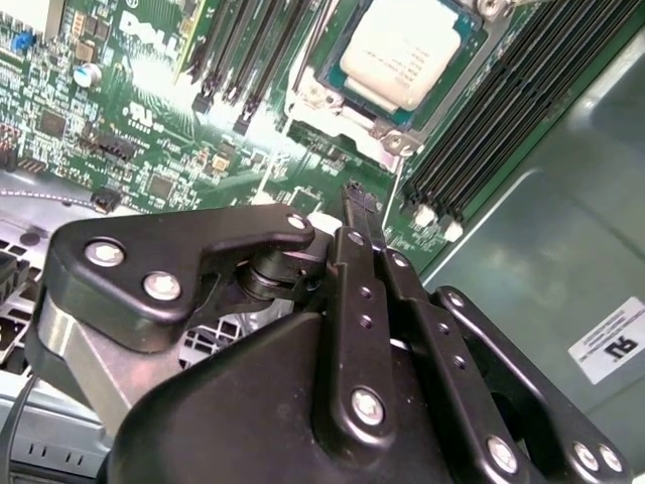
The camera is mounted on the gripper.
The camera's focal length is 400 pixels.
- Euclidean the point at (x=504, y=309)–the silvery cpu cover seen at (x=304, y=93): 13.8 centimetres
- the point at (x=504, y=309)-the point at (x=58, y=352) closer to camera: the point at (x=58, y=352)
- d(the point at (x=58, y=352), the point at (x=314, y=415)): 4.9 centimetres
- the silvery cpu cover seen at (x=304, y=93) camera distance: 18.6 centimetres
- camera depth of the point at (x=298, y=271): 11.5 centimetres
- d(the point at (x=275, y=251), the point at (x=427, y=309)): 4.3 centimetres
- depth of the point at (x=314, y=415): 6.5 centimetres
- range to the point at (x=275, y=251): 10.8 centimetres
